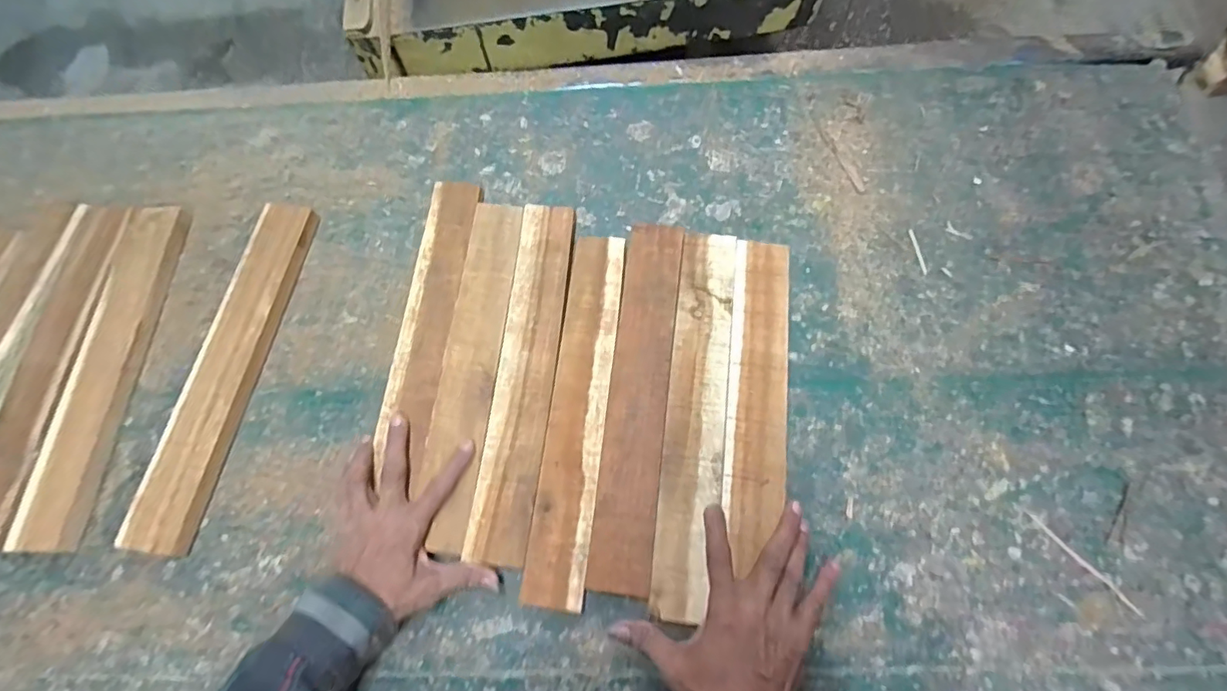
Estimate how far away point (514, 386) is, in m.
0.529
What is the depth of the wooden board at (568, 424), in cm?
52.4
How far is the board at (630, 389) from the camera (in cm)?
52.3
